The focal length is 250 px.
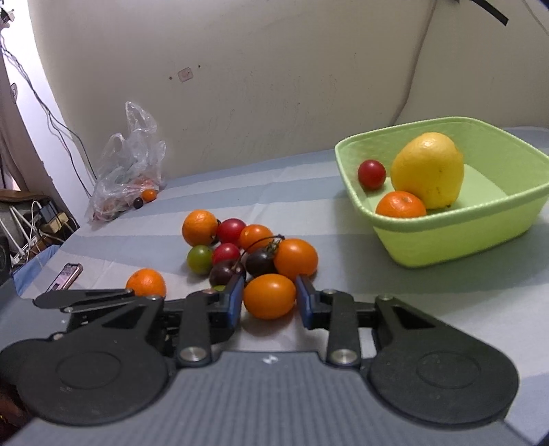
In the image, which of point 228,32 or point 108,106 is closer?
point 228,32

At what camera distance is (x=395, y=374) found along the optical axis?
46mm

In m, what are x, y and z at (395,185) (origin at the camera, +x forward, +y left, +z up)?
(0.178, -0.097, 0.027)

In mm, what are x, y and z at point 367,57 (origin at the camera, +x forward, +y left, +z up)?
(307, -149, 246)

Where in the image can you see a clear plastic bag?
(127,165)

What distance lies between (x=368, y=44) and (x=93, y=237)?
637 mm

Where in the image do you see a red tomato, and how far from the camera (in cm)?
[371, 173], 22.7 cm

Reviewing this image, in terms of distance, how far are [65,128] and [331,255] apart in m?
0.935

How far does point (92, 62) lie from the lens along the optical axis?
456mm

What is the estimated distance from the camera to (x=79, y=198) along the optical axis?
707 mm

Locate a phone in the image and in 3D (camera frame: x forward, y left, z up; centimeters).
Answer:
[65, 276], at (32.9, 34.7, -9.5)

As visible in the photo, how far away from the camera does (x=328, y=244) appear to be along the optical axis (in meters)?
0.204

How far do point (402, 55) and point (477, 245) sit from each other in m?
0.314

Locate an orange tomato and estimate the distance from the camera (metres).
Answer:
(269, 296), 0.143 metres

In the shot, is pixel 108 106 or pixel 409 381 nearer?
pixel 409 381

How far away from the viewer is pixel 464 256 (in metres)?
0.135

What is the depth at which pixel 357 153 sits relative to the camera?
247mm

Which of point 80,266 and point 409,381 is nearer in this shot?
point 409,381

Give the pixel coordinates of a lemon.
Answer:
[427,170]

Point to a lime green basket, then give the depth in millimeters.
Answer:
(456, 223), 102 millimeters

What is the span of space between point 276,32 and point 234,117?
181mm

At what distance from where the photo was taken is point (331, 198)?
263 mm

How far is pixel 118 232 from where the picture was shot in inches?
16.70
